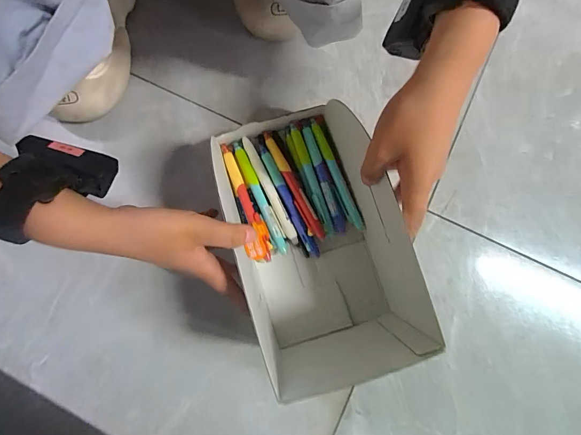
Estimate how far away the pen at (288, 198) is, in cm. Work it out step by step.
Edges: (256, 140), (317, 256)
True span across the line of sight: about 14.9 cm
Span in the image = sqrt((317 - 256)^2 + (256 - 140)^2) = 131 px
Focal length: about 340 px
Depth = focal length * true span / span in the image = 340 * 14.9 / 131 = 38.7 cm
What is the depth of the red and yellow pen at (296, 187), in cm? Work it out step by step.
Edges: (264, 133), (321, 239)
True span across the line of sight: about 13.6 cm
Span in the image = sqrt((321 - 264)^2 + (239 - 133)^2) = 120 px
Depth = focal length * true span / span in the image = 340 * 13.6 / 120 = 38.5 cm
